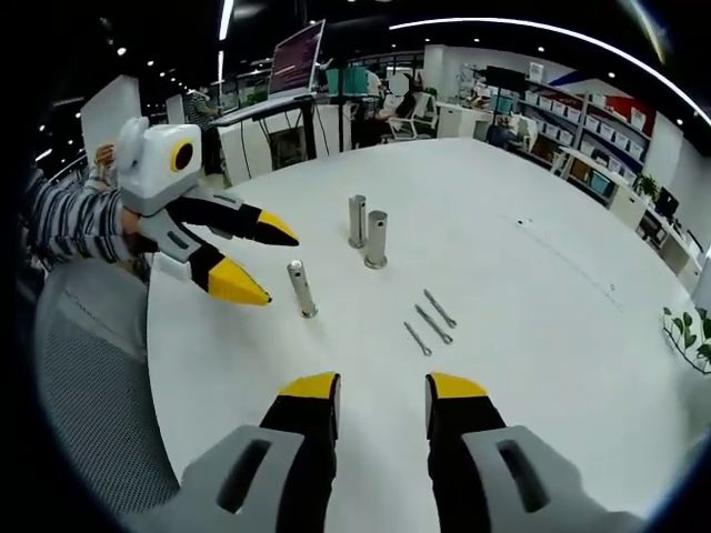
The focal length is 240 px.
### How far into the scene is pixel (x=359, y=356), counting from the camera? Give it in centimetres. No need to be exact.
19 cm.

### Please tell me the depth of pixel (x=297, y=122) as seen from the camera. Give it in centimetres. No need to be exact.
155 cm.

### Which one is closer up, pixel (x=174, y=353) or pixel (x=258, y=153)?
Pixel (x=174, y=353).

### distance camera pixel (x=249, y=359)
Give it in centimetres. No need to be exact.
18 cm.

### Let me know the depth of pixel (x=304, y=290). Give it in centimetres. No need to be exact.
20 cm.

### Using depth, how far is pixel (x=249, y=359) from pixel (x=297, y=122)? Give it in centimetres. No need to be exact.
193 cm.

